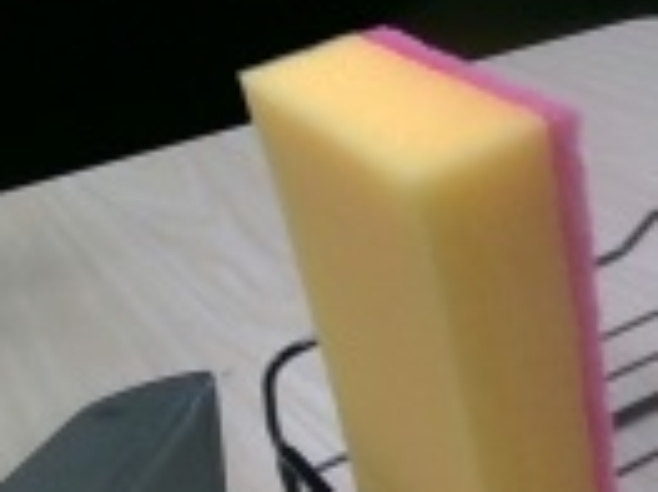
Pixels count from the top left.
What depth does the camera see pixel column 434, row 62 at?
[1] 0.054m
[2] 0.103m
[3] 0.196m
3

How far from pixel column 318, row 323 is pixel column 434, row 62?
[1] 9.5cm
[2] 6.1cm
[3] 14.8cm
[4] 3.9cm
2

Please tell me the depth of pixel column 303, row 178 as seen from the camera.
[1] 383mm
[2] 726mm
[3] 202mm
3

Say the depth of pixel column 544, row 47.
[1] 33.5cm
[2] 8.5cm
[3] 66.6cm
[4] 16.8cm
3

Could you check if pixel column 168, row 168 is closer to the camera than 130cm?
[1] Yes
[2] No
1

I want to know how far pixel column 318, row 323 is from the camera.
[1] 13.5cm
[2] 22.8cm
2

